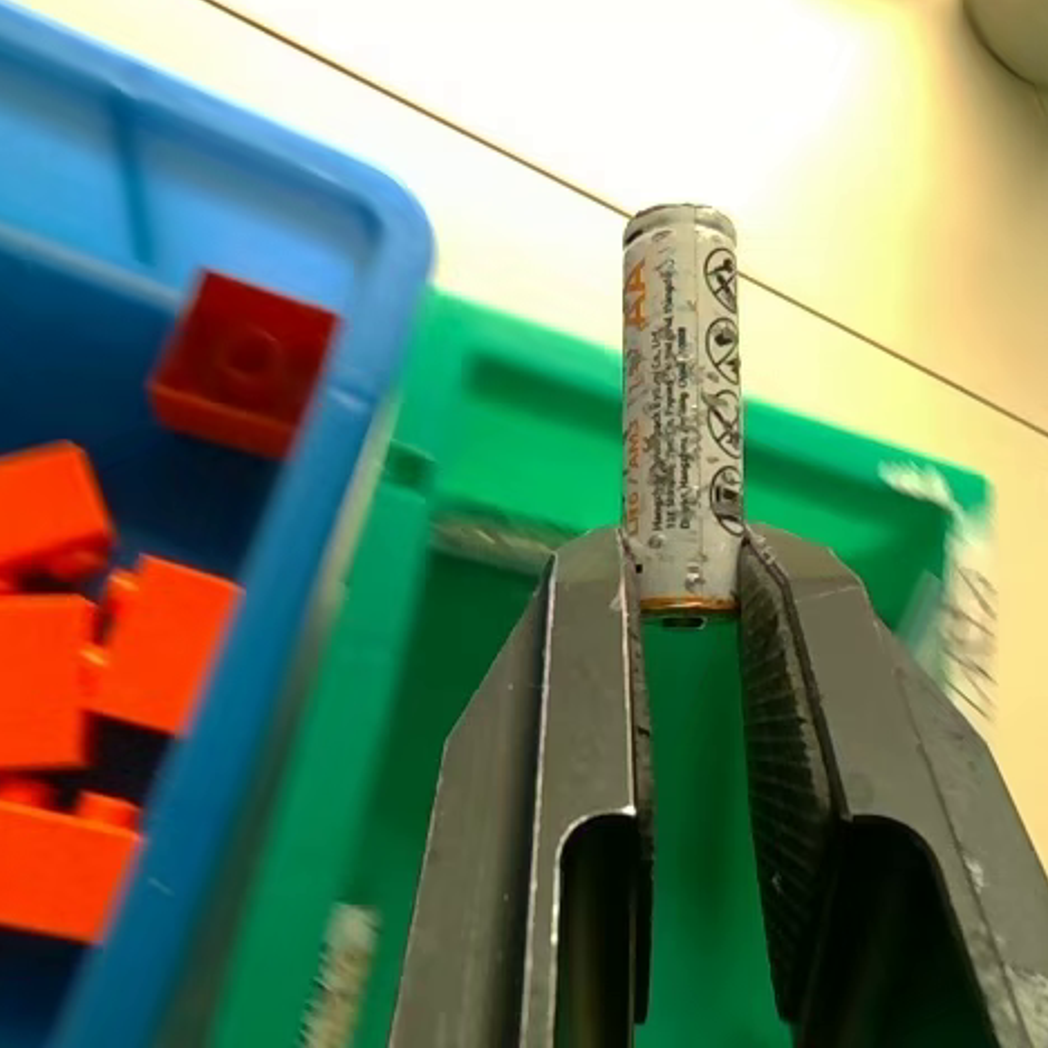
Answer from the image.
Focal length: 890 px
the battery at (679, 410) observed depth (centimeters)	10.0
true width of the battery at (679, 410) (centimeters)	1.4
